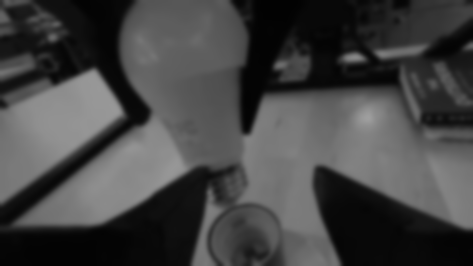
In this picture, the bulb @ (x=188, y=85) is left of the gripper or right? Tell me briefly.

Left!

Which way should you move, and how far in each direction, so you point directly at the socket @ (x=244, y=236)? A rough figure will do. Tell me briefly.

0in to the left and 2in down.

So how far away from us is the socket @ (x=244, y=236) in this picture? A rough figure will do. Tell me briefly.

Approximately 5in.

